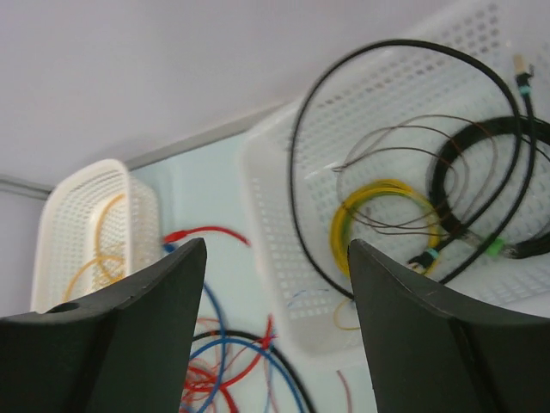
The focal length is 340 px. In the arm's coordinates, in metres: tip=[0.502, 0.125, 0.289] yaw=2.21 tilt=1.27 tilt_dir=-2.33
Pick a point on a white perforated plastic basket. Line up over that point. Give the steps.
White perforated plastic basket: at (388, 86)
Spot straight below the gripper: (399, 291)
Error right in the picture: about 0.029 m (as if seen from straight overhead; perspective puts the point's pixel left of the landing spot)
Error up in the picture: about 0.209 m
Picture right, in the arm's axes = (cos(yaw), sin(yaw)) = (cos(2.21), sin(2.21)) = (-0.597, 0.803)
Picture up, in the arm's axes = (-sin(yaw), cos(yaw)) = (-0.803, -0.597)
Move = error right * picture right + error up * picture up = 0.029 * (-0.597, 0.803) + 0.209 * (-0.803, -0.597) = (-0.185, -0.101) m
New position = tip + move = (0.502, 0.125) + (-0.185, -0.101) = (0.317, 0.024) m
Length of the move = sqrt((-0.185)^2 + (-0.101)^2) = 0.211 m
Already lined up (within 0.02 m)? 0.211 >= 0.02, so no
